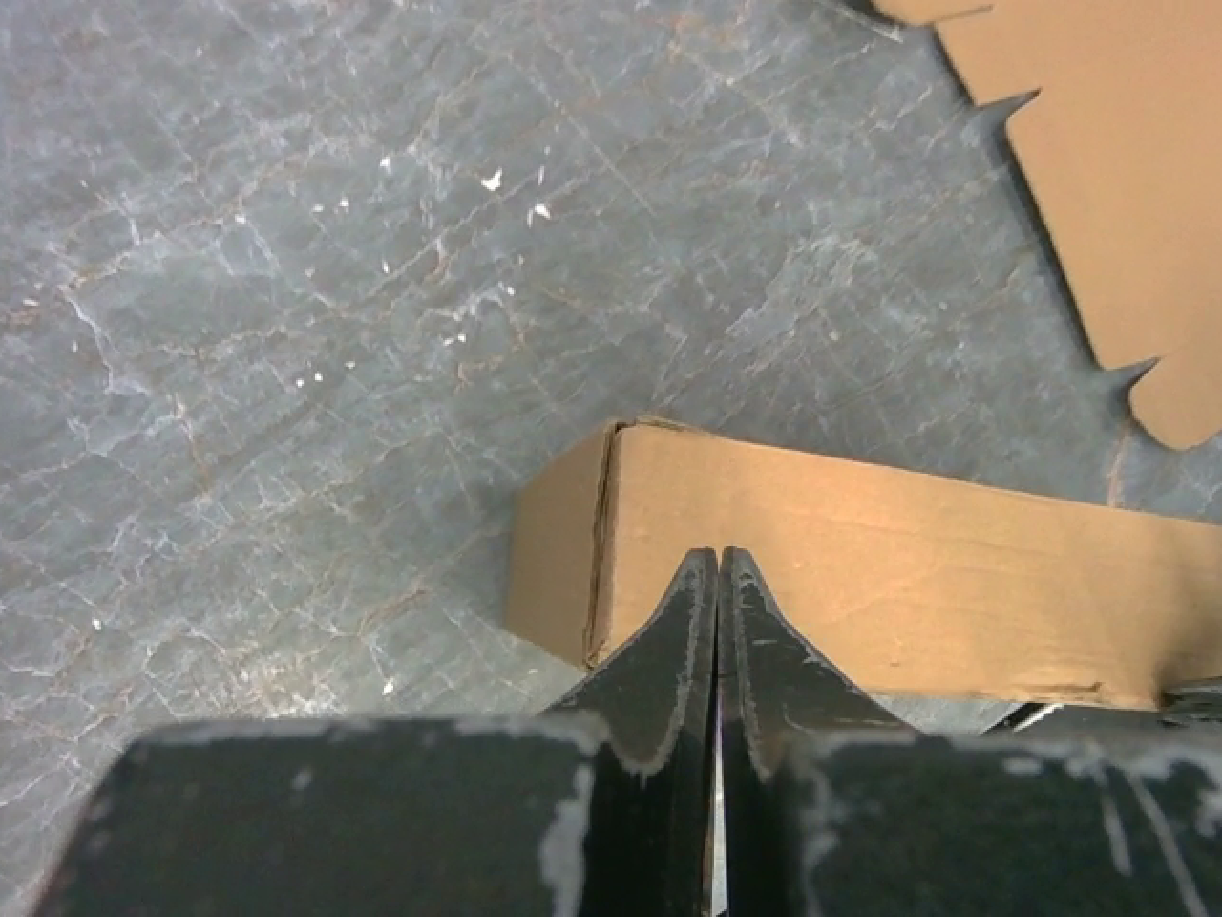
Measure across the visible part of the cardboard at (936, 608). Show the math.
Real size ≈ 5.8 cm
Endpoints: (928, 695), (948, 480)
Size in the image = sqrt((948 - 928)^2 + (695 - 480)^2) = 216 px
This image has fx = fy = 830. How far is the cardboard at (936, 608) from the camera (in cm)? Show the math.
Distance = focal length * real size / size in the image = 830 * 5.8 / 216 = 22.3 cm
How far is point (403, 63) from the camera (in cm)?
36.9
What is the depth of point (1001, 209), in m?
0.482
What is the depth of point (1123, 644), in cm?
24.2
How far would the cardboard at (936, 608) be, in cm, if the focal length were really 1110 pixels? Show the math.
Distance = focal length * real size / size in the image = 1110 * 5.8 / 216 = 29.8 cm
